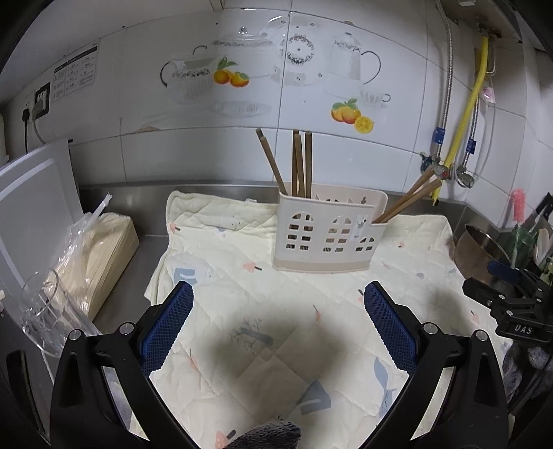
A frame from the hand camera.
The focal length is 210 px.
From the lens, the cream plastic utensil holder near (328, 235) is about 0.331 meters away.
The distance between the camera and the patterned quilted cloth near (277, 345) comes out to 0.244 meters.
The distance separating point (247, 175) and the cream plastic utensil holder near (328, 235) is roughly 0.200 meters.
